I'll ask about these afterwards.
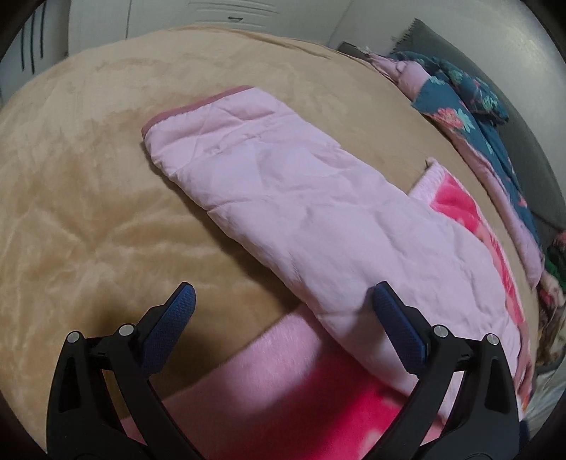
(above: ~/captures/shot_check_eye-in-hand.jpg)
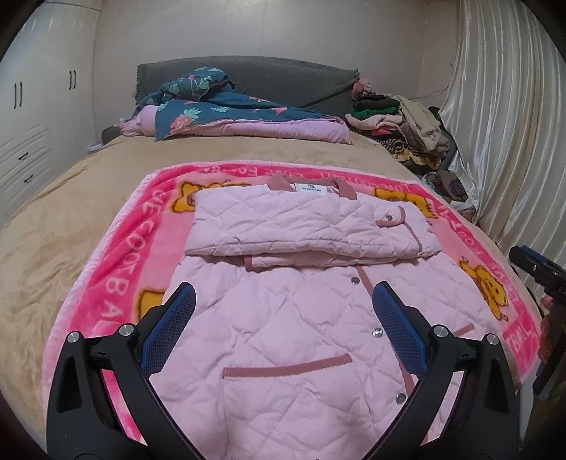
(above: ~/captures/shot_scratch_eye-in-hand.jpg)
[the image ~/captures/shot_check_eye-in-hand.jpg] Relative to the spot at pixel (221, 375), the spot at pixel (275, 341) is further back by 21 millimeters.
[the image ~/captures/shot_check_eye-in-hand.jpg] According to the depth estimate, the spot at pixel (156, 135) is 158 millimeters from the camera.
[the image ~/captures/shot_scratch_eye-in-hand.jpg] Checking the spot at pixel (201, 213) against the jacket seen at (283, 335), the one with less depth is the jacket seen at (283, 335).
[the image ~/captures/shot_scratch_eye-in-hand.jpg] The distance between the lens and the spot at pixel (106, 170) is 690 millimeters.
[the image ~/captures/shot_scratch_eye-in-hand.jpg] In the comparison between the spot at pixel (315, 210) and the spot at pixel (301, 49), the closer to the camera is the spot at pixel (315, 210).
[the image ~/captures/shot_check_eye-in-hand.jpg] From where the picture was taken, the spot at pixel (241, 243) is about 133 millimeters away.
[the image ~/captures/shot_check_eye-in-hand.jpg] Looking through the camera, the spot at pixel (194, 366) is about 97 millimeters away.
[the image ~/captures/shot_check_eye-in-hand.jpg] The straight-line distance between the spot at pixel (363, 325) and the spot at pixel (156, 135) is 216 millimeters.
